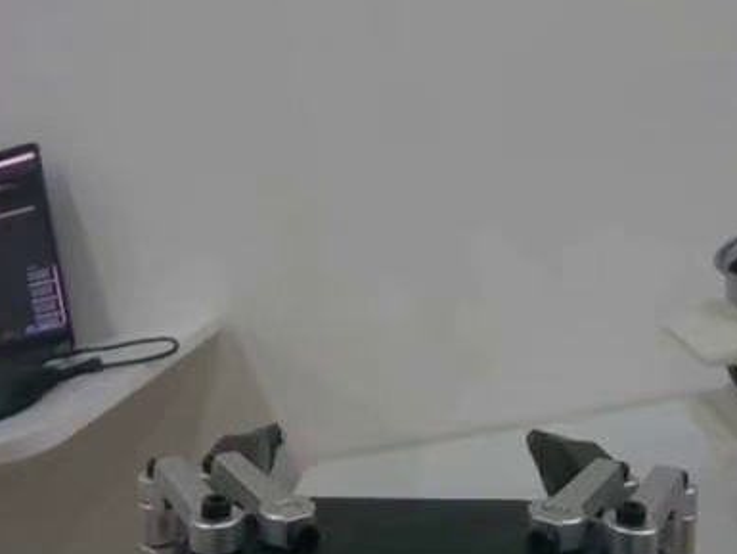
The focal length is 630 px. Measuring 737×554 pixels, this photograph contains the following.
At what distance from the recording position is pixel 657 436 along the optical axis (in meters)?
0.629

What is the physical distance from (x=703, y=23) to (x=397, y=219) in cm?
37.9

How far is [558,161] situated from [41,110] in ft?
2.050

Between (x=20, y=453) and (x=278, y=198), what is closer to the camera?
(x=20, y=453)

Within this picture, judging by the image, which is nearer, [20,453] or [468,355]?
[20,453]

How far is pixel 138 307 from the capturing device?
799 mm

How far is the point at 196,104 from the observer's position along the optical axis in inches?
29.48

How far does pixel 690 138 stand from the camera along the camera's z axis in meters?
0.660

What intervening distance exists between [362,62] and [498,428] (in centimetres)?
44.8

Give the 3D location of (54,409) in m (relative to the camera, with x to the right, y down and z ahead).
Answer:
(-0.257, 0.108, 0.517)

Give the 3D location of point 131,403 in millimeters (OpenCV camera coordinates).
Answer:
(-307, 163, 817)

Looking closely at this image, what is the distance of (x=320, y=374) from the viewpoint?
770mm

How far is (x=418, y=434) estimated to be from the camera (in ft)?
2.488

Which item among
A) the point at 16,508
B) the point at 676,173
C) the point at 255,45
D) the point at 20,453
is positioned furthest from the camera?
the point at 16,508

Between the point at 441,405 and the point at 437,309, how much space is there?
4.57 inches

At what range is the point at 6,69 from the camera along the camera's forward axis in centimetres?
78.5

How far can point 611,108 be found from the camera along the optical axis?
0.669 metres

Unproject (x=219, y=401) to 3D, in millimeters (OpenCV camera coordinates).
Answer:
(-188, 157, 799)

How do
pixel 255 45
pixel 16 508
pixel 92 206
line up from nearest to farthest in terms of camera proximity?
pixel 255 45 < pixel 92 206 < pixel 16 508

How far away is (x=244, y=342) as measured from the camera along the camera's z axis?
78.1 centimetres

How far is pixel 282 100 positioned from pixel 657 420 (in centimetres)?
54.5

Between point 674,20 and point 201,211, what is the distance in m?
0.565

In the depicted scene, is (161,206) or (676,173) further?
(161,206)
